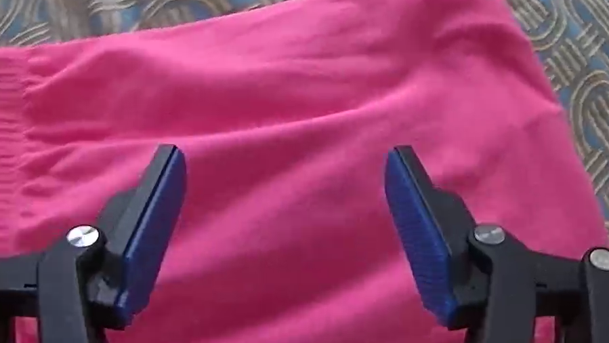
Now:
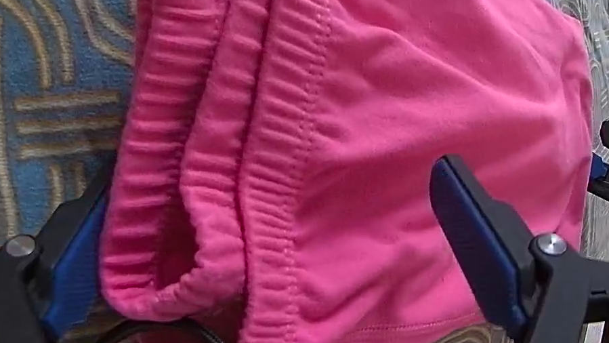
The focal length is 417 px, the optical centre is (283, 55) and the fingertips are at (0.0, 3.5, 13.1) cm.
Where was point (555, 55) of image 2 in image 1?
[378, 40]
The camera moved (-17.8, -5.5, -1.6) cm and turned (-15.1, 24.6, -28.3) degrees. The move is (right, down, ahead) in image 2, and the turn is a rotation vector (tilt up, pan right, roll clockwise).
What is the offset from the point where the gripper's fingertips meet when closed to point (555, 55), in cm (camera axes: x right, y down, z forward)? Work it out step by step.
Match in image 1: (378, 40)
Lens distortion: too large to triangulate
Depth by eye ≈ 20.9 cm
Right of the camera ≈ 16.1 cm
Down from the camera ≈ 0.0 cm
Offset = (right, down, depth) - fingertips = (16.1, 0.0, 20.9) - (0.0, 3.5, 13.1) = (16.1, -3.5, 7.8) cm
Would closing now pinch that exact spot? no
